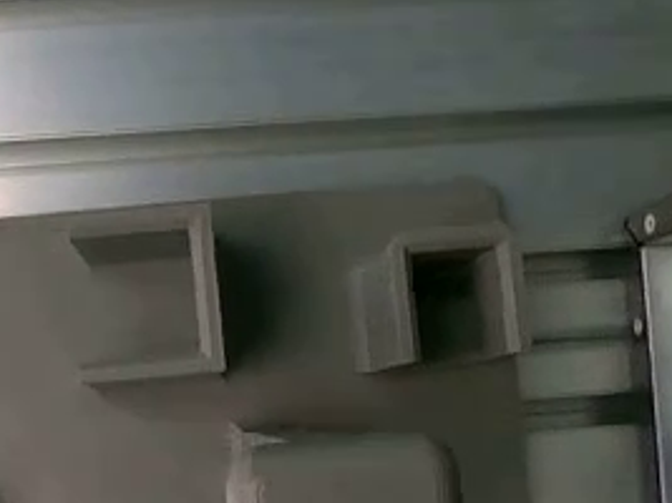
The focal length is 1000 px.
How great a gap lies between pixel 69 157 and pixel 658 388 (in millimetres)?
168

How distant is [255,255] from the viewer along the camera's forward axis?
26.4 cm

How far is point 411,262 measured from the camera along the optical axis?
0.781ft

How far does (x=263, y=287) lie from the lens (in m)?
0.263

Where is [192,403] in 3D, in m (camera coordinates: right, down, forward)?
(-0.037, 0.040, 0.255)

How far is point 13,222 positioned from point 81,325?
0.107ft

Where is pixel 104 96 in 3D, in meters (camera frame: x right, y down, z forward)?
(-0.063, -0.042, 0.272)

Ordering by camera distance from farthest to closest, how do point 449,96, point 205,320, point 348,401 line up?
point 449,96, point 348,401, point 205,320

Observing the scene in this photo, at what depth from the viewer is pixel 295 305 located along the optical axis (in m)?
0.263

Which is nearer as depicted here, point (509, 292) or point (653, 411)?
point (509, 292)

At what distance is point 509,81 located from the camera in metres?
0.288

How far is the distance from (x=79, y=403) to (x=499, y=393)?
11.1 centimetres

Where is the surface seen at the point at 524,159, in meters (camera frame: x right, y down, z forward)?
(0.051, -0.024, 0.285)

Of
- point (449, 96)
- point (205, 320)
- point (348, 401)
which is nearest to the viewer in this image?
point (205, 320)

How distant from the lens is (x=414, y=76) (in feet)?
0.933

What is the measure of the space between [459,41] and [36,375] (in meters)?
0.147

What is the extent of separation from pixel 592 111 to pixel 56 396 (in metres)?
0.165

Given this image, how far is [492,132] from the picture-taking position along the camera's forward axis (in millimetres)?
285

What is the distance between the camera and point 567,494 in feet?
0.893

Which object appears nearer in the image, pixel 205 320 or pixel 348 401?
pixel 205 320

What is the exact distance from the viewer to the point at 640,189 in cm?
28.8

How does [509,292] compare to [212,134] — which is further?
[212,134]
